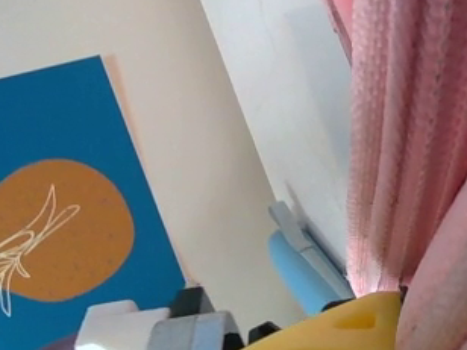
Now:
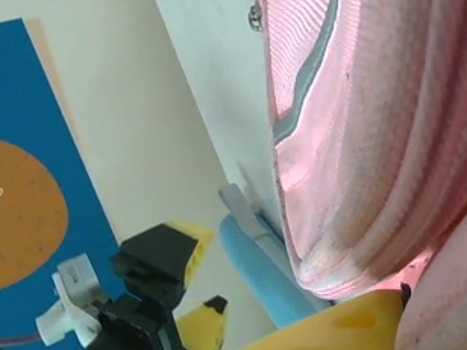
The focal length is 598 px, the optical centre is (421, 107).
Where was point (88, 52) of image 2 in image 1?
[155, 84]
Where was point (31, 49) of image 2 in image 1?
[106, 82]
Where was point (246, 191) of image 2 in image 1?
[293, 208]
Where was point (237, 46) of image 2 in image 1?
[286, 73]
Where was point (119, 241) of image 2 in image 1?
[177, 255]
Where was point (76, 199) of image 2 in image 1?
[141, 216]
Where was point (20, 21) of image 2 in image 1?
[98, 58]
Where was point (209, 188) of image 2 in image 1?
[259, 206]
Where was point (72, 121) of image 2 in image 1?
[139, 146]
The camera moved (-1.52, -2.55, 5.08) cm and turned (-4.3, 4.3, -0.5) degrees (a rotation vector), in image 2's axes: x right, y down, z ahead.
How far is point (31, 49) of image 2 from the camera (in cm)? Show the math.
In image 1: (106, 82)
Lens distortion: too large to triangulate
Depth ≈ 65.7 cm
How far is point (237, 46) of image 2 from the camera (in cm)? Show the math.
In image 1: (286, 73)
Lens distortion: small
With the camera's turn undone = (286, 73) rotated by (4.3, -4.3, 0.5) degrees = (237, 25)
Disparity in y = 25 − 46 = -21 px
Pixels from centre = 25 − 107 = -82 px
Depth = (focal length × move down − pixels from centre × move ahead) / disparity = (598 × (-2.55) − (-82) × 5.08) / (-21) = (-1524.9 − (-416.56)) / (-21) = -1108.34 / (-21) = 52.8 cm
